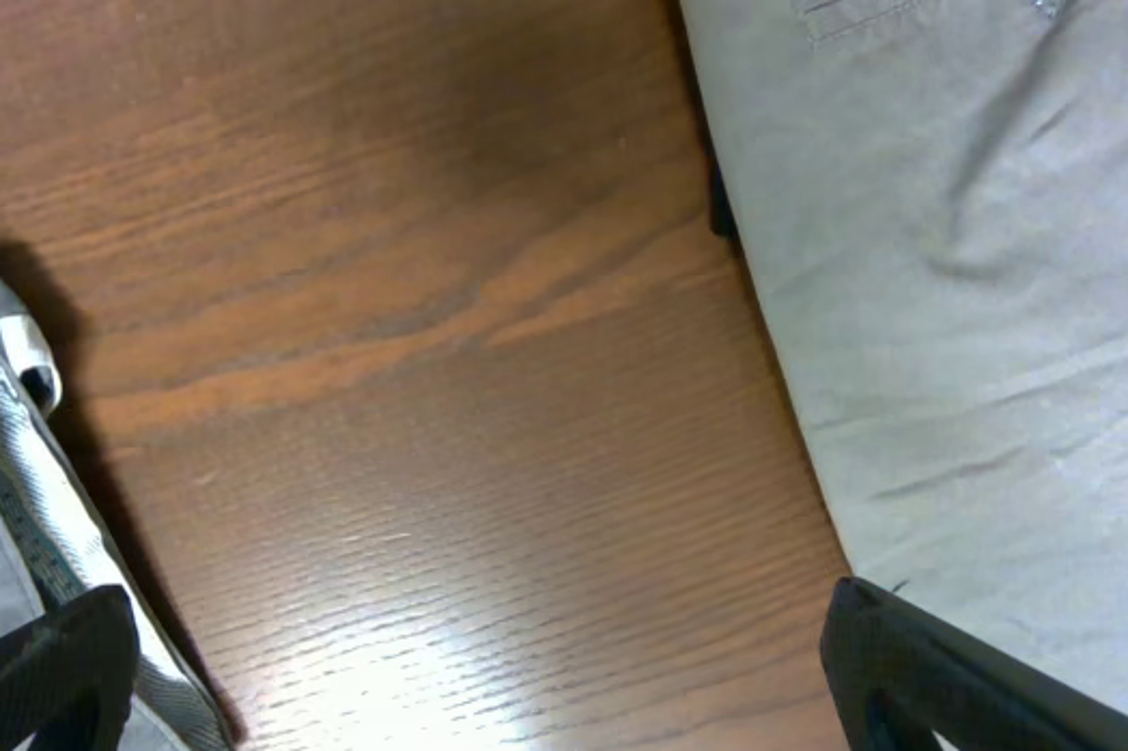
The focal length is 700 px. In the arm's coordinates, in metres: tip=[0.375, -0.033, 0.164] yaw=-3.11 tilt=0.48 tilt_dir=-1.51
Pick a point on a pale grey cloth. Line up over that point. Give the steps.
Pale grey cloth: pixel (941, 128)
Spot straight below the gripper: (480, 498)
Gap right in the image ~ 0.150 m
Gap up in the image ~ 0.127 m
Image right, in the arm's axes = (cos(yaw), sin(yaw)) = (cos(-3.11), sin(-3.11)) = (-1.000, -0.032)
Image up, in the arm's axes = (-sin(yaw), cos(yaw)) = (0.032, -1.000)
Move = gap right * image right + gap up * image up = 0.150 * (-1.000, -0.032) + 0.127 * (0.032, -1.000) = (-0.146, -0.132) m
New position = tip + move = (0.375, -0.033) + (-0.146, -0.132) = (0.229, -0.165) m
Length of the move = sqrt((-0.146)**2 + (-0.132)**2) = 0.197 m
Lined up to begin with (within 0.02 m)? 0.197 >= 0.02, so no
